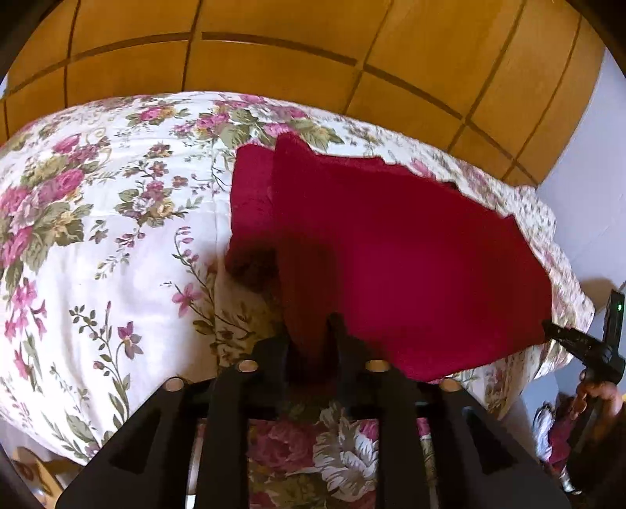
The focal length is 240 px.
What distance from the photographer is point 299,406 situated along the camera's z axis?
0.109 meters

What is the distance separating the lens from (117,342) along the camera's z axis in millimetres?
92

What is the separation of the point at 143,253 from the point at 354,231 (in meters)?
0.151

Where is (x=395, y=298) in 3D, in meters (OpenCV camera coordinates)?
(0.055, 0.024, 0.153)

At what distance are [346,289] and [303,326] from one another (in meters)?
0.048

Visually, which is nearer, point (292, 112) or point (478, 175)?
point (292, 112)

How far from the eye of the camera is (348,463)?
94 millimetres

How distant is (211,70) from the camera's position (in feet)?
1.233

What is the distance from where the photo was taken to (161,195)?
17.2 centimetres

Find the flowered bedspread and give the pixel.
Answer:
[98, 234]

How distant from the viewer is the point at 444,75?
1.411 feet

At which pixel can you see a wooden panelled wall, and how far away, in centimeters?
(313, 58), 39.9 centimeters

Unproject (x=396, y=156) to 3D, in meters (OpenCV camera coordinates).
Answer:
(0.146, -0.185, 0.377)

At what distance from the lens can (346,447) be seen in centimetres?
10.0

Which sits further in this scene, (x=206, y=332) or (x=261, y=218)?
(x=261, y=218)

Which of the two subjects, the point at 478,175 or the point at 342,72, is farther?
the point at 478,175

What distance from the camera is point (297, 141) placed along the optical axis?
0.721 ft

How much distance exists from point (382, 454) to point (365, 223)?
16.5 centimetres

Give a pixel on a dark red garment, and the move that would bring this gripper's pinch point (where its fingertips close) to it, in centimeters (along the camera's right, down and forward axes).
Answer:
(411, 255), offset (7.8, -4.0, 5.0)

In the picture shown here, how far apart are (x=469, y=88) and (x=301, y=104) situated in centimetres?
50.5
